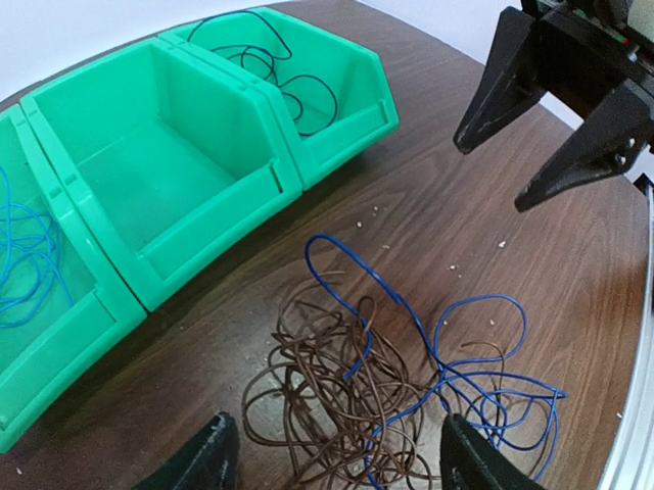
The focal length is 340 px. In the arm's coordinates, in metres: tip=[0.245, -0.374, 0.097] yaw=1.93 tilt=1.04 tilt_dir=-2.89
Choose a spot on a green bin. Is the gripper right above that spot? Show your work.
Green bin: pixel (46, 352)
Where the gripper would land: (308, 446)
Error right in the image ≈ -0.133 m
Error up in the image ≈ 0.019 m
Image right, in the arm's axes = (cos(yaw), sin(yaw)) = (cos(1.93), sin(1.93)) = (-0.352, 0.936)
Image up, in the arm's axes = (-sin(yaw), cos(yaw)) = (-0.936, -0.352)
Move = error right × image right + error up × image up = -0.133 × (-0.352, 0.936) + 0.019 × (-0.936, -0.352) = (0.029, -0.131) m
Target = tip + move = (0.245, -0.374) + (0.029, -0.131) = (0.274, -0.505) m
Length of the move = √(0.029² + (-0.131)²) = 0.134 m
Lined up (within 0.02 m)? 0.134 ≥ 0.02, so no
